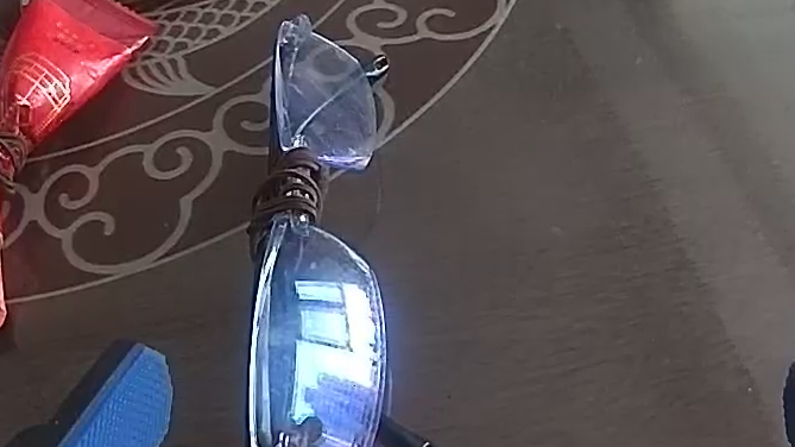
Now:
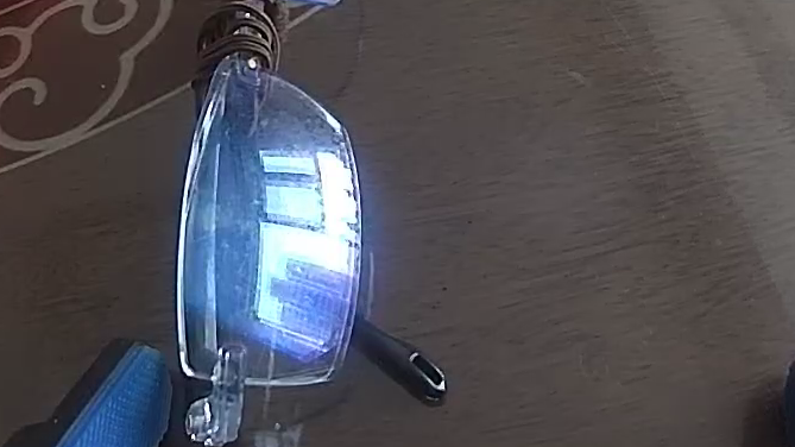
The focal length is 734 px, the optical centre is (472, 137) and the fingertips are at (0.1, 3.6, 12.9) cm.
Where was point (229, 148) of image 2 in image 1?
[276, 281]
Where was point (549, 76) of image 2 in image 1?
[535, 230]
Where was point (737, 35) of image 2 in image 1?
[722, 171]
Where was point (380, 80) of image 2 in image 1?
[398, 229]
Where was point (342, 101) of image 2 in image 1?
[367, 245]
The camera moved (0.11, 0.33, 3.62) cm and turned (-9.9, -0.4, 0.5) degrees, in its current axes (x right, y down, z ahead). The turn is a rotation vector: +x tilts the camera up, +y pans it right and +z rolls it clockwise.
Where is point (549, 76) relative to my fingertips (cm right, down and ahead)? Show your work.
Same point in image 1: (535, 230)
Lens distortion: small
Corrected for the turn = (535, 230) rotated by (9.9, 0.4, -0.5) degrees = (540, 102)
Parallax in y = 102 - 76 = 26 px
Pixels from centre = 102 - 137 = -35 px
Depth = (focal length · move down - pixels from centre · move ahead) / parallax = (734 · 0.33 - (-35) · 3.62) / 26 = (242.22 - (-126.7)) / 26 = 368.92 / 26 = 14.2 cm
Right of the camera = (x - centre x) · depth / focal length = (549 - 472) · 14.2 / 734 = 1.5 cm
Down from the camera = (y - centre y) · depth / focal length = (76 - 137) · 14.2 / 734 = -1.2 cm
Offset = (right, down, depth) - fingertips = (1.5, -1.2, 14.2) - (0.1, 3.6, 12.9) = (1.4, -4.8, 1.3) cm
Between the fingers? no
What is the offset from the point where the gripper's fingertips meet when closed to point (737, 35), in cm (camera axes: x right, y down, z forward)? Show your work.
Same point in image 1: (722, 171)
Lens distortion: too large to triangulate
Estimated depth ≈ 15.0 cm
Right of the camera ≈ 5.7 cm
Down from the camera ≈ -2.2 cm
Offset = (right, down, depth) - fingertips = (5.7, -2.2, 15.0) - (0.1, 3.6, 12.9) = (5.6, -5.8, 2.1) cm
Between the fingers? no
